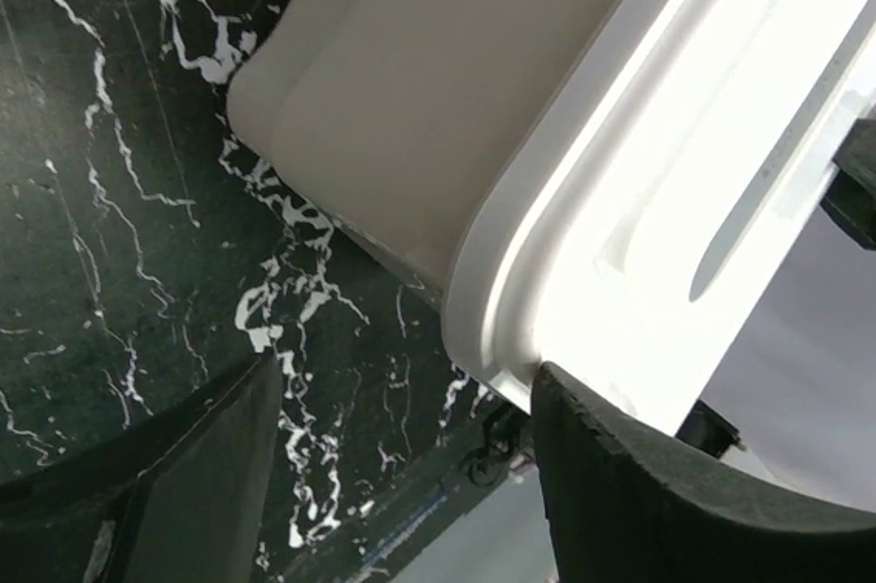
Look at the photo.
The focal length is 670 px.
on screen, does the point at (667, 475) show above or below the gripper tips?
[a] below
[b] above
a
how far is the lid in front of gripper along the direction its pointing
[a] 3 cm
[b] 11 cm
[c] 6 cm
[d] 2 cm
a
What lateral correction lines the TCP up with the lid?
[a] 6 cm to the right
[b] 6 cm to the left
a
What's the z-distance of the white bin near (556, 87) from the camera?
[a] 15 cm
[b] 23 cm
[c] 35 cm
a
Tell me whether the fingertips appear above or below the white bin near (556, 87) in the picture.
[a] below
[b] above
a
